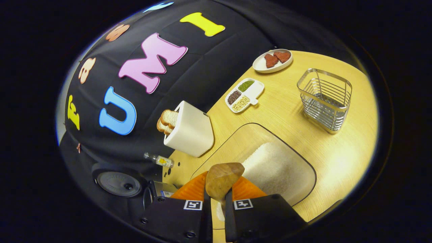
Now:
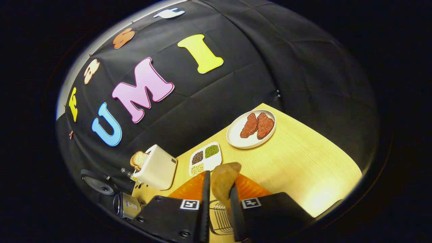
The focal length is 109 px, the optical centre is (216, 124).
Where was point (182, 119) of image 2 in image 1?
[202, 76]
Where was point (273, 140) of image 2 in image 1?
[296, 62]
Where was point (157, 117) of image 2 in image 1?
[175, 80]
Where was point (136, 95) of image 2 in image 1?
[147, 65]
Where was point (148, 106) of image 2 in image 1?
[163, 71]
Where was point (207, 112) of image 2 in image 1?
[224, 66]
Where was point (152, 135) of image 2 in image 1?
[171, 100]
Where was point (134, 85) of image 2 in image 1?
[144, 57]
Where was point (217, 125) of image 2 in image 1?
[236, 76]
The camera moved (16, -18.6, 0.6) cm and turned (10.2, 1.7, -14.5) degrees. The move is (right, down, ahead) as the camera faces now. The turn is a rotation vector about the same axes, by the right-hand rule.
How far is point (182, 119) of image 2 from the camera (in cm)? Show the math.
In image 1: (202, 76)
Lens distortion: too large to triangulate
Depth: about 58.9 cm
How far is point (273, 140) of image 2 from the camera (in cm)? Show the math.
In image 1: (296, 62)
Lens distortion: too large to triangulate
Depth: about 29.9 cm
